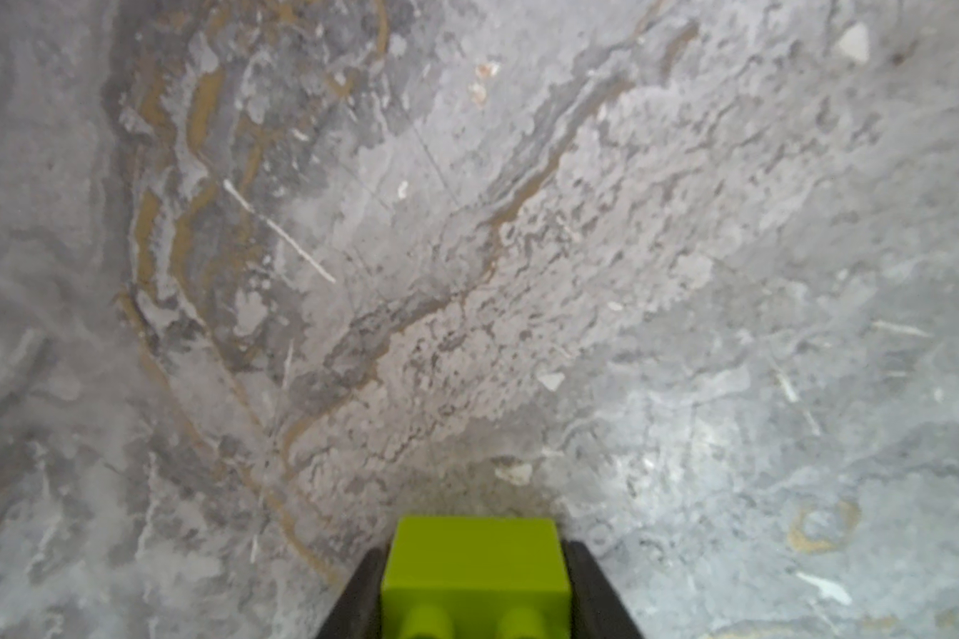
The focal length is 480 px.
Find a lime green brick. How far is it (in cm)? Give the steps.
Location: (476, 578)
Opposite edges: (382, 614), (568, 614)
Size in the image = 568 - 382 = 186 px
Physical size ~ 3.0 cm
Depth = focal length * physical size / size in the image = 480 * 3.0 / 186 = 7.7 cm
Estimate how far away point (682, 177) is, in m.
0.086
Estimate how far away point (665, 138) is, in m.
0.085
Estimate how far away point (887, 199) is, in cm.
8.6
